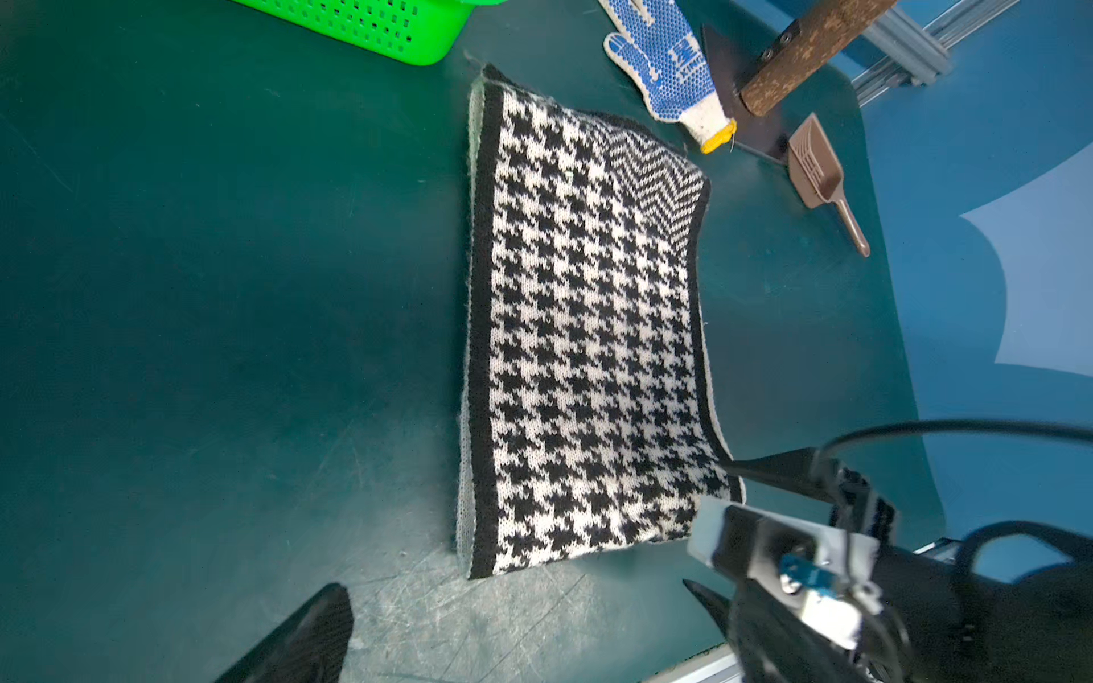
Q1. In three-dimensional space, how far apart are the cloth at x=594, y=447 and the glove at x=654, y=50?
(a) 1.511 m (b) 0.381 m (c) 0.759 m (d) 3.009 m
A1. (b) 0.381 m

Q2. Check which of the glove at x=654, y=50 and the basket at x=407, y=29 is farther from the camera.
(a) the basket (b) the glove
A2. (b) the glove

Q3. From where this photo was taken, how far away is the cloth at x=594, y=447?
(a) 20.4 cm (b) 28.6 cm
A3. (b) 28.6 cm

